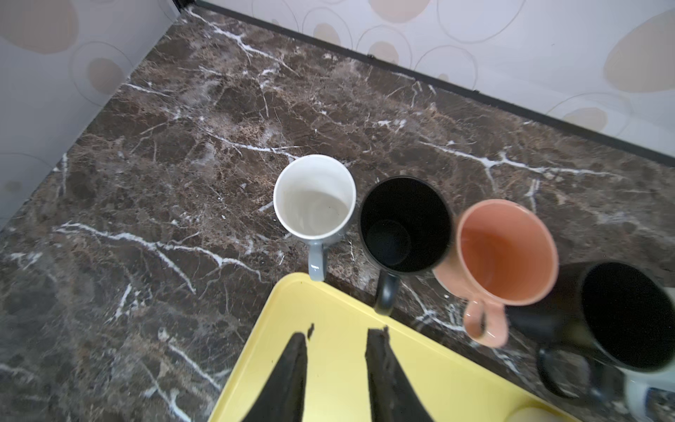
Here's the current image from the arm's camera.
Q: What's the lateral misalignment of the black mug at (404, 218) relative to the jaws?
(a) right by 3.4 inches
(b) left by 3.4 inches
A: a
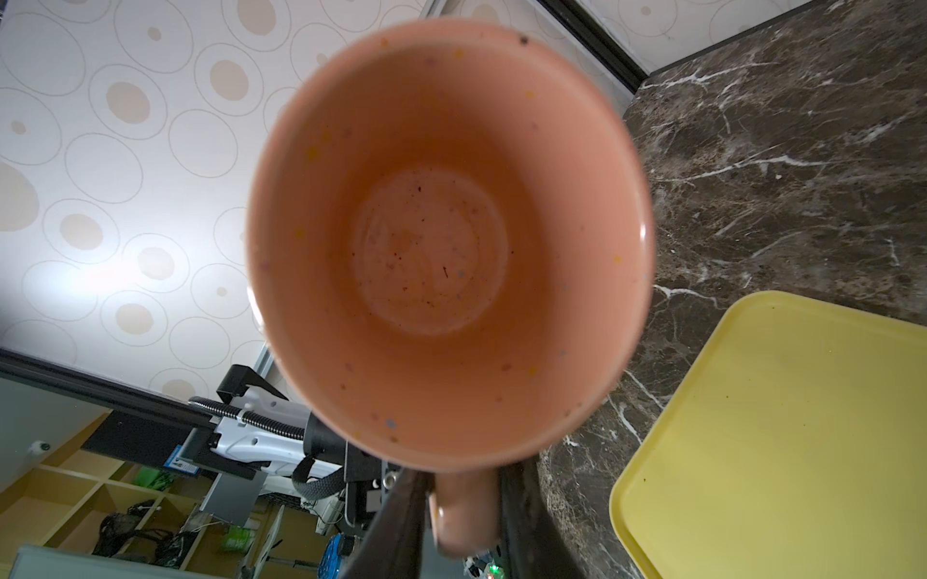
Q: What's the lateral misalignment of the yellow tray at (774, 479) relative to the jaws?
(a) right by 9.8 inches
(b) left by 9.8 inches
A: a
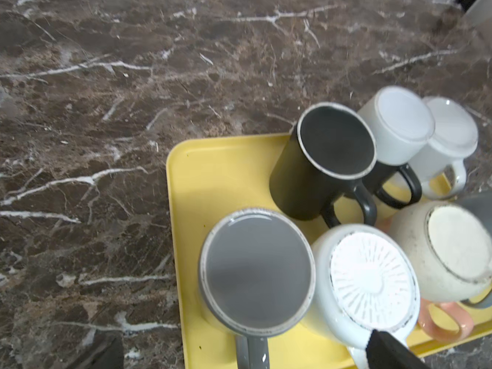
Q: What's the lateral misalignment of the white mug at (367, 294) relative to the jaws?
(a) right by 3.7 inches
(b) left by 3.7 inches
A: a
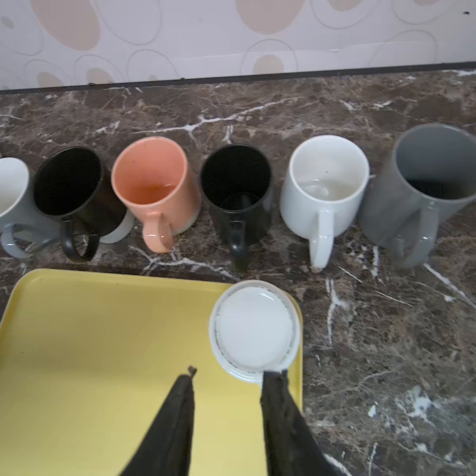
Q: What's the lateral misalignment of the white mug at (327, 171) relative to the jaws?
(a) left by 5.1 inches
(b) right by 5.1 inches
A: b
